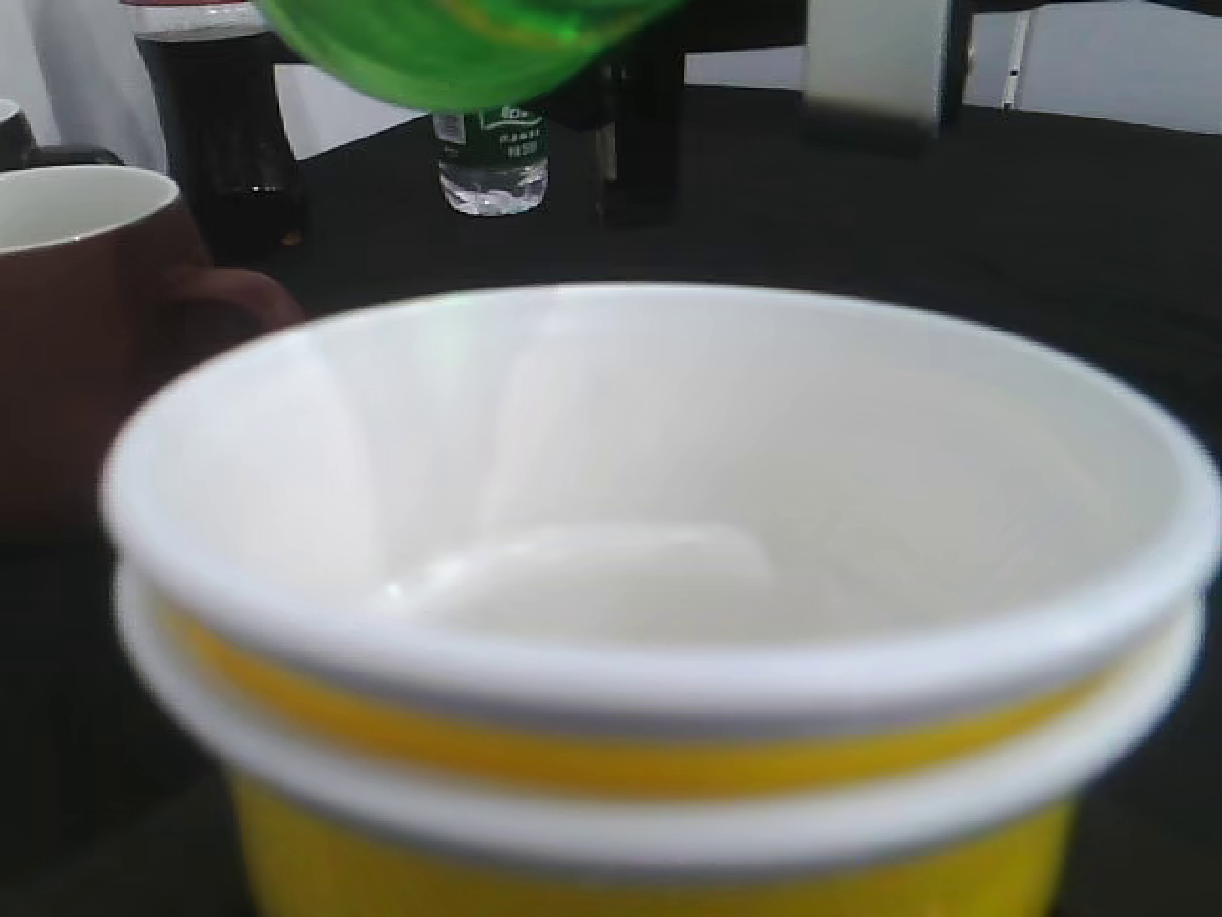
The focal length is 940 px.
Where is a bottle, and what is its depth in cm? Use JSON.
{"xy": [493, 148], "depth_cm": 45.6}
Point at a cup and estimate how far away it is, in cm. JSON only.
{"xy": [117, 300], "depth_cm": 22.8}
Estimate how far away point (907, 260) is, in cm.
42.2
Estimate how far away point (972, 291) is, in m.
0.393
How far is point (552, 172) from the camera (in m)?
0.543
